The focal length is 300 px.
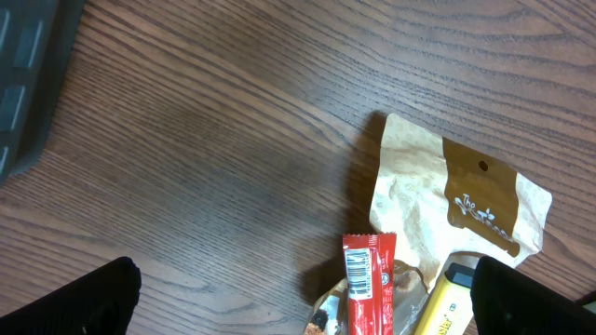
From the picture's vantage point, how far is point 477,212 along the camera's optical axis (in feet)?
0.63

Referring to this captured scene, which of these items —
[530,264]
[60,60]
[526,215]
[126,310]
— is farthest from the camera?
[530,264]

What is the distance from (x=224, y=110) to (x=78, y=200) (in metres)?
0.13

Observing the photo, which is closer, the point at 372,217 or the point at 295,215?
the point at 372,217

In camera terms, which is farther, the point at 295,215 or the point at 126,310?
the point at 295,215

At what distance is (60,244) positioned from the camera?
0.23 metres

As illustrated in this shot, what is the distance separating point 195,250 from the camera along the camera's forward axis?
0.767 feet

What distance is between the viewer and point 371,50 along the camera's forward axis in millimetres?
205

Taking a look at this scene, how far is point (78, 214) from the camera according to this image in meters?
0.22

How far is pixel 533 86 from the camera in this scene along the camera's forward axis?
0.21m

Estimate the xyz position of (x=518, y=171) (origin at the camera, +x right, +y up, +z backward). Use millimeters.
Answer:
(165, -3, -226)

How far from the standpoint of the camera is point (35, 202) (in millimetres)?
221

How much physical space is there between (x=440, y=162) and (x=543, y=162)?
0.11m

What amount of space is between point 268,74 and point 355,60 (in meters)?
0.06

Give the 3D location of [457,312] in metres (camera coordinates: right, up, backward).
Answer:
(0.102, -0.093, -0.193)

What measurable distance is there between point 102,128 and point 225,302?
162mm

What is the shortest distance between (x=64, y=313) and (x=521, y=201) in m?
0.26

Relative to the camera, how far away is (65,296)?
0.226 ft

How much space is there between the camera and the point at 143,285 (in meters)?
0.24

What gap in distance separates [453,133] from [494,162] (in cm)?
3.3

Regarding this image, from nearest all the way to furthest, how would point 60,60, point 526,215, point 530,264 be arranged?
point 60,60, point 526,215, point 530,264

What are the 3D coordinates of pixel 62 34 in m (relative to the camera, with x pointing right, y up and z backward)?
(-0.140, 0.079, -0.177)
